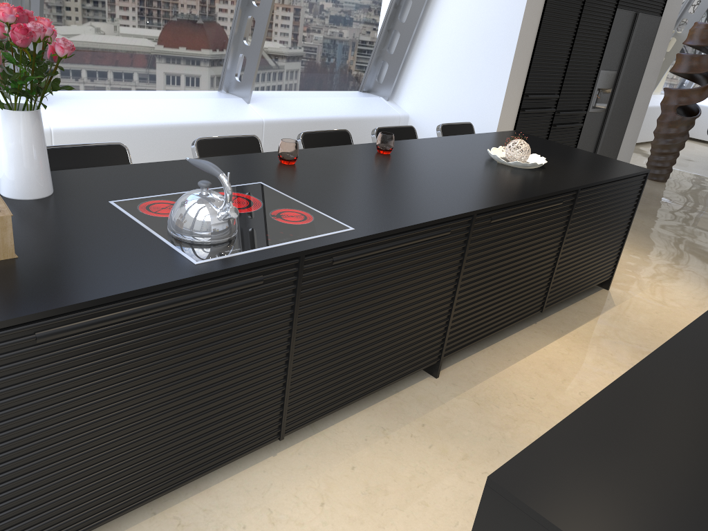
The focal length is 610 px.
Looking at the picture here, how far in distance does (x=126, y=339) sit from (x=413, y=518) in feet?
3.83

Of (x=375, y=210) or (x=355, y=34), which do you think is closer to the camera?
(x=375, y=210)

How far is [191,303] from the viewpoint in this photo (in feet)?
5.66

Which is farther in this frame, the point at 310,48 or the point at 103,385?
the point at 310,48

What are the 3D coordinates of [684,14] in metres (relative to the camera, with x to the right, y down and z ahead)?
(5.01, -3.80, 9.31)

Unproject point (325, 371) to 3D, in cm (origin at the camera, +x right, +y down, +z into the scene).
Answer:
(-11, 40, 228)

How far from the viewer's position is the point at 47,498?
5.35 feet

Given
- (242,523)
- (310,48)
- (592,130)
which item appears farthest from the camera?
(592,130)

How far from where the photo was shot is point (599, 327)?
367 centimetres

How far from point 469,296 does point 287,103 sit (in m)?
2.85

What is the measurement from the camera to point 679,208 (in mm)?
6497

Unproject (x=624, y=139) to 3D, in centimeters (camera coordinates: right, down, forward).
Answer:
(304, -142, 689)

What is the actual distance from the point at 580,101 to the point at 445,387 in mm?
4079

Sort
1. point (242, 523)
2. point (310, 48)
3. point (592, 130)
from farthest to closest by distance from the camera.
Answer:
point (592, 130) → point (310, 48) → point (242, 523)

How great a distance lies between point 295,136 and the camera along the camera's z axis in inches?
195

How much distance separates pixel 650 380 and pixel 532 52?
13.5 feet

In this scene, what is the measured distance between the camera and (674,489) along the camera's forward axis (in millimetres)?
1157

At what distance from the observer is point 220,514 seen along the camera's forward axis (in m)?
2.03

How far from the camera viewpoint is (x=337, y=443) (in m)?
2.42

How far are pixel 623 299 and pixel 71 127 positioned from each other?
3.71 metres

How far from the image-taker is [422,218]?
7.86 ft

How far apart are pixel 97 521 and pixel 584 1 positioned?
17.4ft

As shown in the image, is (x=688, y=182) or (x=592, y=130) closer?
(x=592, y=130)
